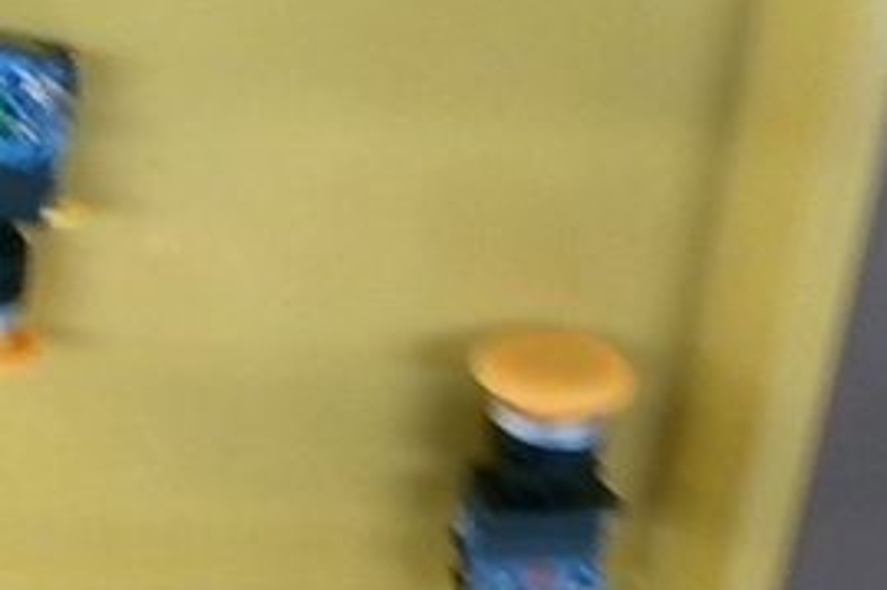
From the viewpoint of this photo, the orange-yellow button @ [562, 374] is thirty-three centimetres away.
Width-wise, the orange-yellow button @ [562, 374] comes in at four centimetres.
